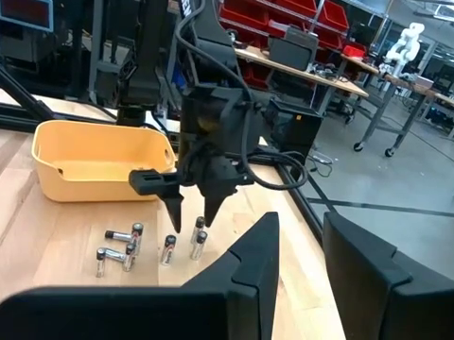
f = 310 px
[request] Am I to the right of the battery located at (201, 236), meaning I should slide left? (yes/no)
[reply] Yes.
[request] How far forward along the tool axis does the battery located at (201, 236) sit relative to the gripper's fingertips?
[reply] Roughly 282 mm.
